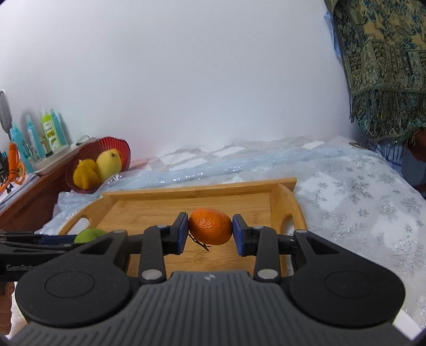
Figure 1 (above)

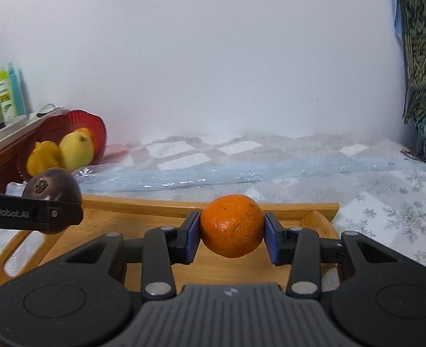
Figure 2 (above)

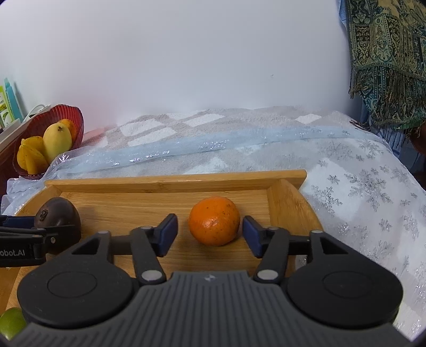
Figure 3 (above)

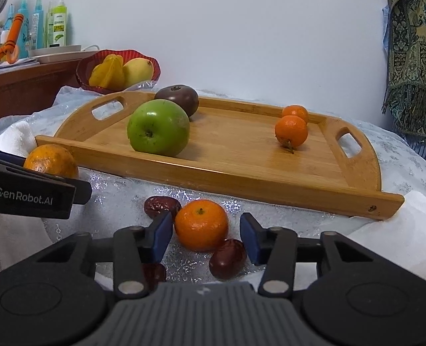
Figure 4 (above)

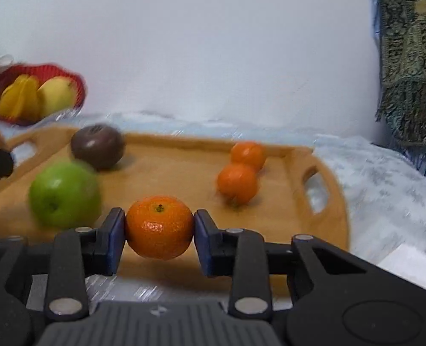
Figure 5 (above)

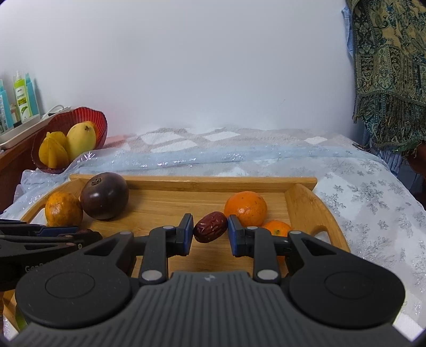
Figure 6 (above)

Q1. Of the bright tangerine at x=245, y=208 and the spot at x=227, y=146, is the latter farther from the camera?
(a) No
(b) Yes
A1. b

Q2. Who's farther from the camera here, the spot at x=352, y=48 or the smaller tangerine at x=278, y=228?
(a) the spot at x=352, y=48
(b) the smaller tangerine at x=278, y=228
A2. a

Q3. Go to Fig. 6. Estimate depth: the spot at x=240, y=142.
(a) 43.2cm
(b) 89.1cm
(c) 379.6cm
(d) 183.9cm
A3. a

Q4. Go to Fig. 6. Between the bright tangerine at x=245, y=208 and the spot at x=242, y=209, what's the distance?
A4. 0.4cm

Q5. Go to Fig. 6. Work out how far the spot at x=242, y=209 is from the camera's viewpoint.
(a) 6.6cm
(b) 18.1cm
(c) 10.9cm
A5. b

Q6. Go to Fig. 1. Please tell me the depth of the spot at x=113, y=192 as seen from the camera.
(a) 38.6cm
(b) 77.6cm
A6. a

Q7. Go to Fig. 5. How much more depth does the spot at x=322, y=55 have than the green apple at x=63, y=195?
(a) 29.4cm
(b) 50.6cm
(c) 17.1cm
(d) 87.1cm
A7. b

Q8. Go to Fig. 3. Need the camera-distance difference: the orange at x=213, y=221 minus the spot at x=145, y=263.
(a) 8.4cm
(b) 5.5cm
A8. a

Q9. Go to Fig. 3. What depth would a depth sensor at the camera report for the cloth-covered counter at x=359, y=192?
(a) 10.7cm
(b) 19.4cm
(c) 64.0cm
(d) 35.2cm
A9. b

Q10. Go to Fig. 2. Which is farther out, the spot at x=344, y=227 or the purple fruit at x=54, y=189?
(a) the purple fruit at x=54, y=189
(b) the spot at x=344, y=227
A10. b

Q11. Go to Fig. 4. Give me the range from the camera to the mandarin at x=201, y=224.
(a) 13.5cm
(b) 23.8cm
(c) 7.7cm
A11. a

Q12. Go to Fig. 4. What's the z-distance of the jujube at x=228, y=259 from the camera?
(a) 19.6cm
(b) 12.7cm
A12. b

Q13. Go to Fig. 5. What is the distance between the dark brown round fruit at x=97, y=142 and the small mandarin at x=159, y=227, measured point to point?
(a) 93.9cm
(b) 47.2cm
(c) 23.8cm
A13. c

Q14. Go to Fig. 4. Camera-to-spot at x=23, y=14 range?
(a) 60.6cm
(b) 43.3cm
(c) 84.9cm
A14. b

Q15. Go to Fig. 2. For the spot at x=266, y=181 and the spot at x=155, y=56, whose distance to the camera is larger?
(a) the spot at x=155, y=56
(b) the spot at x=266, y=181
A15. a

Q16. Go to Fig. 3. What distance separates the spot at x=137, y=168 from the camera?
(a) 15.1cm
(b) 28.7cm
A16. b

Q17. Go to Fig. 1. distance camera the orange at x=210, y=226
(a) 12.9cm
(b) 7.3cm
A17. a

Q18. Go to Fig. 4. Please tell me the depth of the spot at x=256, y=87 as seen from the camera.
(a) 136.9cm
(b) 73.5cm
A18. b

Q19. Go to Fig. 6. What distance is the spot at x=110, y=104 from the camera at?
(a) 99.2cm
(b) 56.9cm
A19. b

